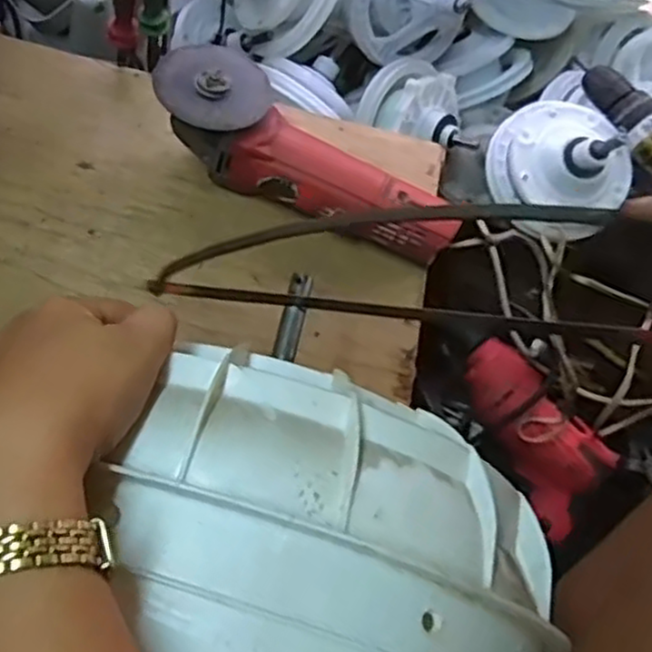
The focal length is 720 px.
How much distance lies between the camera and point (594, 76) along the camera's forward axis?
0.816 m

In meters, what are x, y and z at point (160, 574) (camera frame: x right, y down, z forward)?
(-0.055, 0.080, 0.233)

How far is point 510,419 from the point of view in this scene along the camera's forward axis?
0.788 m

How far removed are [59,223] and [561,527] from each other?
58.1 centimetres

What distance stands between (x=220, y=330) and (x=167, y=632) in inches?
15.19

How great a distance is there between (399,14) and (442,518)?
0.660 meters

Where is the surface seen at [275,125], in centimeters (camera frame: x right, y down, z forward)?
(-4.5, -17.3, 61.0)

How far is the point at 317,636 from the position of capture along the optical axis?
0.775 ft

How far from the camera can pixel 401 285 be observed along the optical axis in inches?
25.11

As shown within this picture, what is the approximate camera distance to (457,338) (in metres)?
0.835

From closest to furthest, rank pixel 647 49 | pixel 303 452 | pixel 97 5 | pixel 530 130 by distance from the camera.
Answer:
1. pixel 303 452
2. pixel 97 5
3. pixel 530 130
4. pixel 647 49

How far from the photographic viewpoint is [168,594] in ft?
0.756

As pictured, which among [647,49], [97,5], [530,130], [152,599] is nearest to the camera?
[152,599]

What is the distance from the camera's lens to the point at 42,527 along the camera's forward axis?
0.188 metres

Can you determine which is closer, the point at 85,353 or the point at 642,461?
the point at 85,353

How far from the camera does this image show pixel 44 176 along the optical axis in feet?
2.015

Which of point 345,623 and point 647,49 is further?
point 647,49

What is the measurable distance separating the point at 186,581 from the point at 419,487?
94 millimetres

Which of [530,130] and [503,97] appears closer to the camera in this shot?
[530,130]

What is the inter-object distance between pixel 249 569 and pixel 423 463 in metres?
0.083

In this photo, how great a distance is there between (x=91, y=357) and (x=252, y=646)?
0.105m

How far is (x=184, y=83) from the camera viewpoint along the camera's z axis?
1.903 ft

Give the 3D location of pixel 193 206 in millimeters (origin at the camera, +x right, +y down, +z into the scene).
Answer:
(-121, -108, 633)
